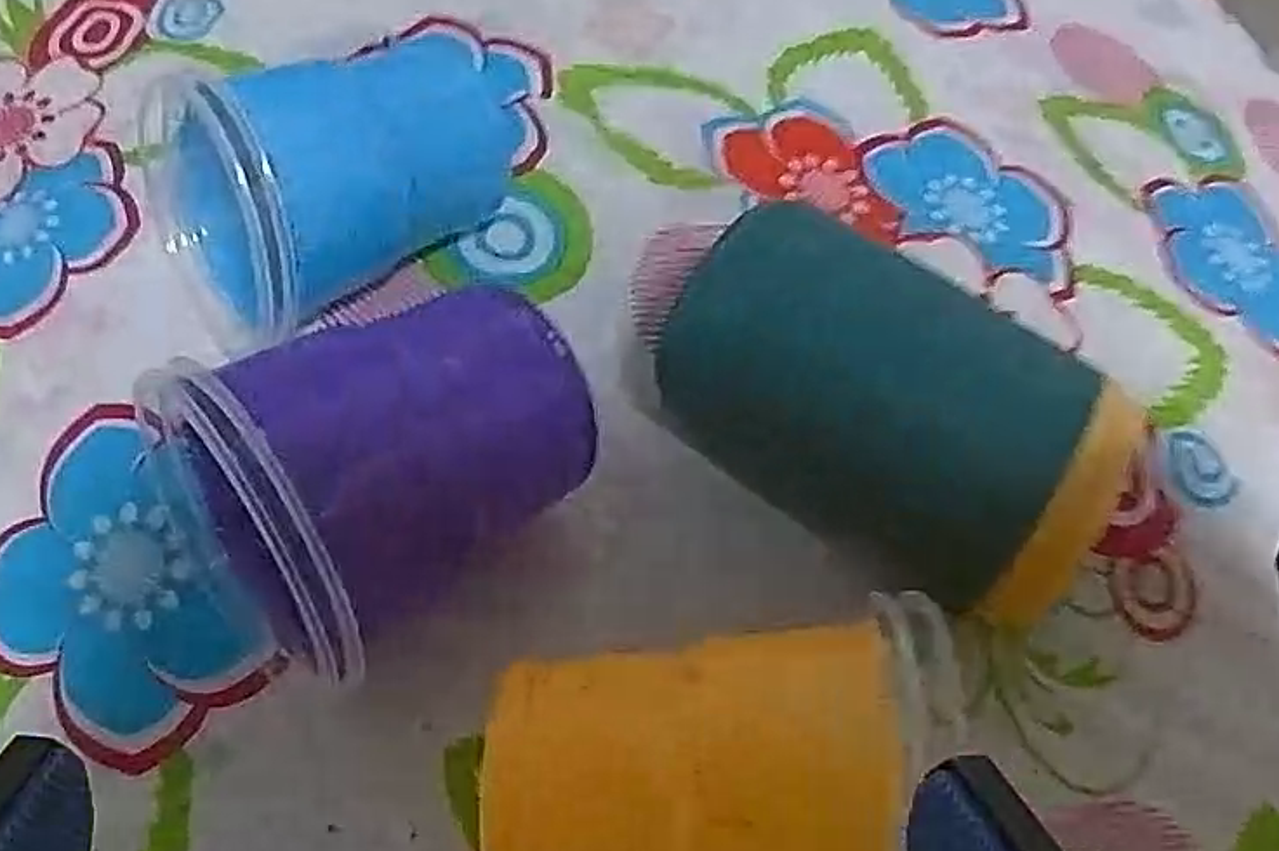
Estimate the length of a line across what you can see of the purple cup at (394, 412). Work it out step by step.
Actual size ≈ 8.7 cm
Endpoints: (218, 552), (530, 306)
Size in pixels = √((530 − 218)² + (552 − 306)²) = 397 px
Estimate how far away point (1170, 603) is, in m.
0.24
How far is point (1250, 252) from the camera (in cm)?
31.0
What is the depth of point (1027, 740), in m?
0.23
